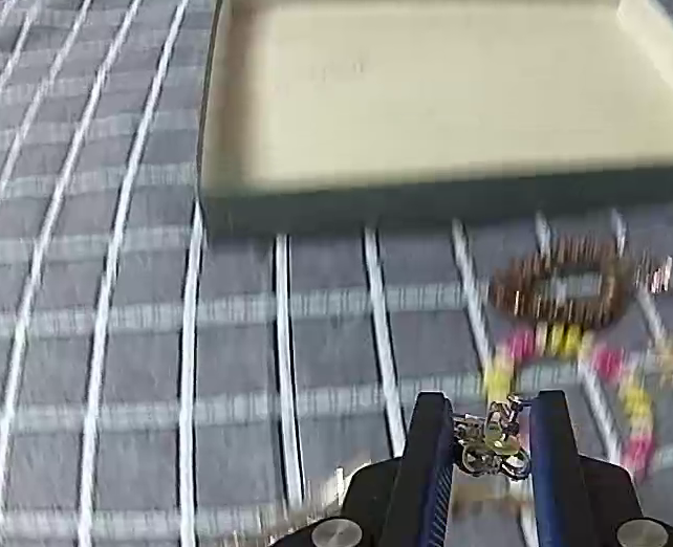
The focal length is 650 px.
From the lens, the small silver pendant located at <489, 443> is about 12.5 cm away.
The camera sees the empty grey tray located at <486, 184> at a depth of 26.8 cm.
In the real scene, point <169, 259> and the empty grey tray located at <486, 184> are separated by 14.2 cm, point to point.
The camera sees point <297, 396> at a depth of 24.0 cm.
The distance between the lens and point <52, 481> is 21.9 cm.
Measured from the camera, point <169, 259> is 28.1 cm away.
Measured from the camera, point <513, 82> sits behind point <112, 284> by 8.3 cm.
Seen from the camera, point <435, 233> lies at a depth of 28.6 cm.
